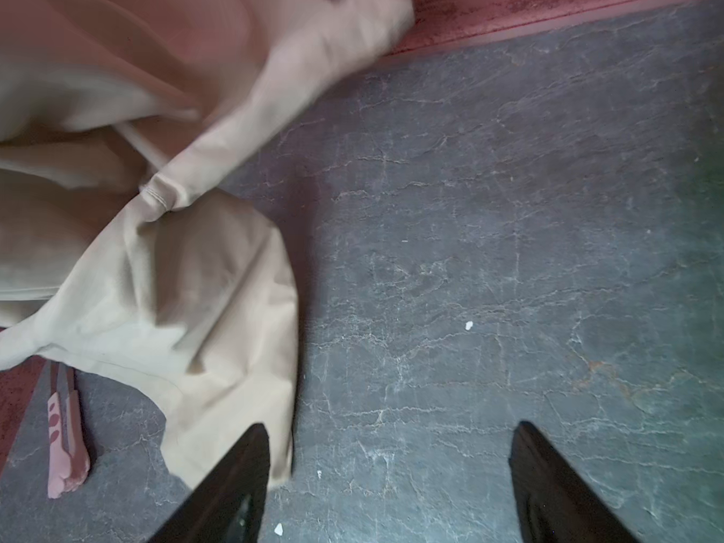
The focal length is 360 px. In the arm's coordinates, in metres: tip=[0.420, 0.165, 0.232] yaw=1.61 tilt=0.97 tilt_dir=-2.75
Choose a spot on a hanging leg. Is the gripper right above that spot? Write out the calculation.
Hanging leg: pixel (221, 345)
Spot straight below the gripper: (511, 422)
Gap right in the image ≈ -0.230 m
Gap up in the image ≈ 0.060 m
Image right, in the arm's axes = (cos(yaw), sin(yaw)) = (cos(1.61), sin(1.61)) = (-0.039, 0.999)
Image up, in the arm's axes = (-sin(yaw), cos(yaw)) = (-0.999, -0.039)
Move = gap right × image right + gap up × image up = -0.230 × (-0.039, 0.999) + 0.060 × (-0.999, -0.039) = (-0.051, -0.232) m
New position = tip + move = (0.420, 0.165) + (-0.051, -0.232) = (0.369, -0.067) m
Distance to move = √((-0.051)² + (-0.232)²) = 0.238 m
Lined up (within 0.02 m)? 0.238 ≥ 0.02, so no
